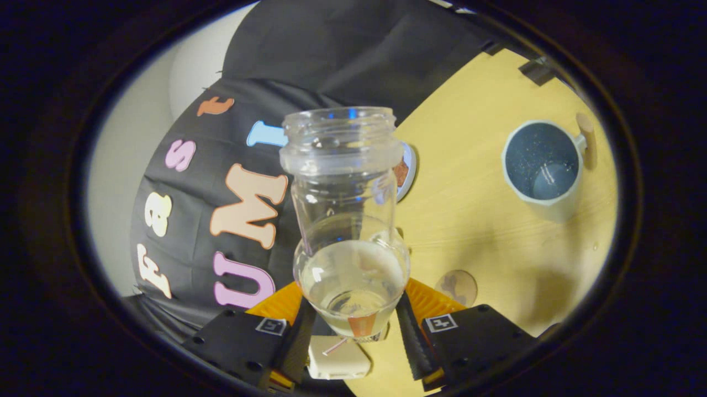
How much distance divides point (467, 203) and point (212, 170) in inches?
38.36

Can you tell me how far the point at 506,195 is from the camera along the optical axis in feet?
0.64

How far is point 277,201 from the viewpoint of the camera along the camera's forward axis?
677 millimetres

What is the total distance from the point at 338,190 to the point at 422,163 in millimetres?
407

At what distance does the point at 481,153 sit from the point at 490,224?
0.15 m

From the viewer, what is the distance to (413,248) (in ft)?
1.12

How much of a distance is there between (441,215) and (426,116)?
373 mm

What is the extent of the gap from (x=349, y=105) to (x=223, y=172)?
83.6 cm

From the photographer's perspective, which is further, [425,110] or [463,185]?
[425,110]

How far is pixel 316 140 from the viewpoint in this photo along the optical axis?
2.20 inches

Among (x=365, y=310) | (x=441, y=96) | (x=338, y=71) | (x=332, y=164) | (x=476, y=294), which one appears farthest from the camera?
(x=338, y=71)

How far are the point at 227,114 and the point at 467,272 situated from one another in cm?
133.9

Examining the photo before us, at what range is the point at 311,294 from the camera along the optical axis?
0.08 metres

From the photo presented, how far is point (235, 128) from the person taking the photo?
0.74 meters

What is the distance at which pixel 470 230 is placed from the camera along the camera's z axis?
23.7 cm

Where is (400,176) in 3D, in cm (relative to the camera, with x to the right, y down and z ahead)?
(11.1, -8.5, 45.2)

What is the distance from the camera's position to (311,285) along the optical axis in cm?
8.3

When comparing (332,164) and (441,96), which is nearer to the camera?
(332,164)

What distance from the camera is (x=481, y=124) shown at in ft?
0.86

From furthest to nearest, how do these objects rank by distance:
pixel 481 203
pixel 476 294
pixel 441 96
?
pixel 441 96
pixel 481 203
pixel 476 294

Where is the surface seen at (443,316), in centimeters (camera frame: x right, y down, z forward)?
(4.2, 6.2, 6.4)

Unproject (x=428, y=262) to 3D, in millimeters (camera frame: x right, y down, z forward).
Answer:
(126, 116, 290)

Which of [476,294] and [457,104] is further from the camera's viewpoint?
[457,104]
